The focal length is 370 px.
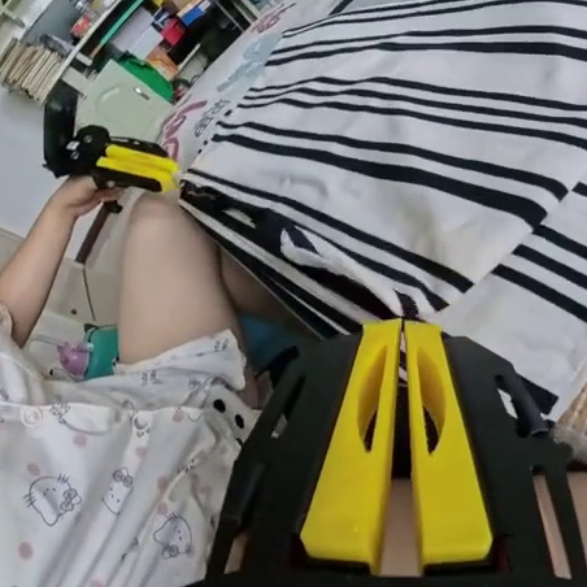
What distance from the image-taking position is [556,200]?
0.201 m

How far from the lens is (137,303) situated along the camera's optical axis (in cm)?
55.5

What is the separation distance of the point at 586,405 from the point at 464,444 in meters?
0.181

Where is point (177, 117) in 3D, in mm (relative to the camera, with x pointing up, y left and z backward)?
(428, 303, -863)

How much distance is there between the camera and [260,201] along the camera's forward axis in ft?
1.371

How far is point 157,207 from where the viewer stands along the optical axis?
60.3cm

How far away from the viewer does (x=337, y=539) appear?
0.057 m

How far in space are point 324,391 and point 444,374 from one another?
0.103ft

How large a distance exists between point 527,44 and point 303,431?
373 millimetres

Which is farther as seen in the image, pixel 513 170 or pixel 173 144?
pixel 173 144

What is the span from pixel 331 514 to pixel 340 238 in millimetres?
269

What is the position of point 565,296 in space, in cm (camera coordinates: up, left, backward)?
(0.1, -16.7, -18.7)

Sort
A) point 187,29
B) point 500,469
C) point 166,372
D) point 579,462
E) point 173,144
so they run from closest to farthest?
1. point 500,469
2. point 579,462
3. point 166,372
4. point 173,144
5. point 187,29

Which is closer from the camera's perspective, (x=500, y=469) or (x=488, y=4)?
(x=500, y=469)

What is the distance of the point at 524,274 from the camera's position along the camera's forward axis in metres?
0.206

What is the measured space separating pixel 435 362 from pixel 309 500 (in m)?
0.050

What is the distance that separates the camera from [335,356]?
0.102 metres

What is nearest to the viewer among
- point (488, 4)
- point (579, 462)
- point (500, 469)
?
point (500, 469)

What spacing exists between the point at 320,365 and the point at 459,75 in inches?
13.00

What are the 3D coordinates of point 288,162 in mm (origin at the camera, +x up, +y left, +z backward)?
(146, 10, -410)

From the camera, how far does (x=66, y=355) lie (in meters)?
1.451

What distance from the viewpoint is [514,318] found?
0.203 metres

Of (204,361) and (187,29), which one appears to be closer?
(204,361)
